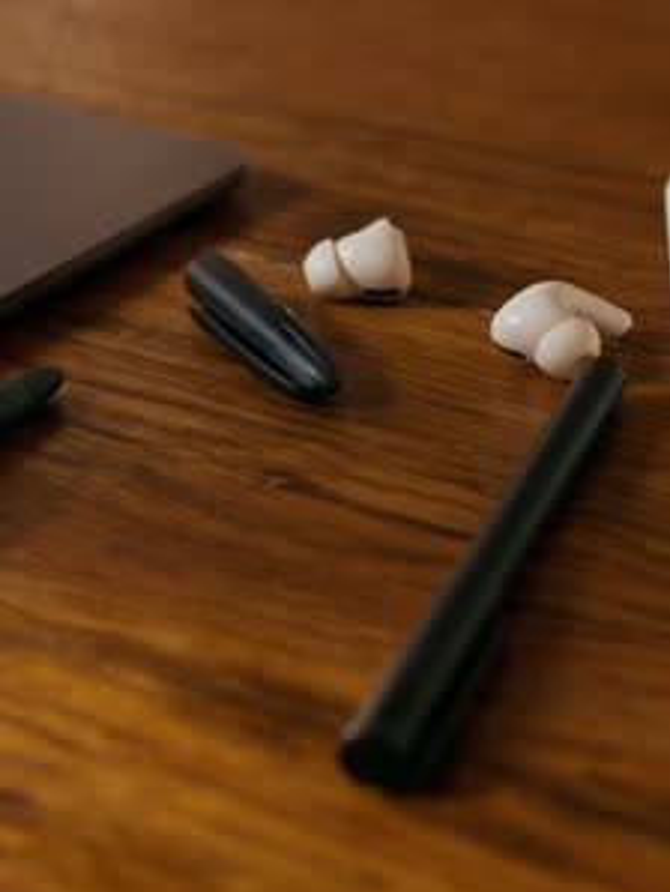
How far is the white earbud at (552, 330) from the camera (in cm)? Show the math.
Opposite edges: (505, 302), (600, 356)
Actual span ≈ 3.1 cm
Span in the image = √((600 − 505)² + (356 − 302)²) = 109 px
Focal length ≈ 1880 px
Distance = focal length × actual span ÷ span in the image = 1880 × 3.1 ÷ 109 = 53.5 cm
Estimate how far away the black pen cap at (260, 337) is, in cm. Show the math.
Opposite edges: (185, 267), (335, 393)
Actual span ≈ 5.5 cm
Span in the image = √((335 − 185)² + (393 − 267)²) = 196 px
Distance = focal length × actual span ÷ span in the image = 1880 × 5.5 ÷ 196 = 52.8 cm
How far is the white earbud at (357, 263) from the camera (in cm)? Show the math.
Opposite edges: (302, 263), (411, 263)
Actual span ≈ 3.3 cm
Span in the image = 411 − 302 = 109 px
Distance = focal length × actual span ÷ span in the image = 1880 × 3.3 ÷ 109 = 56.9 cm
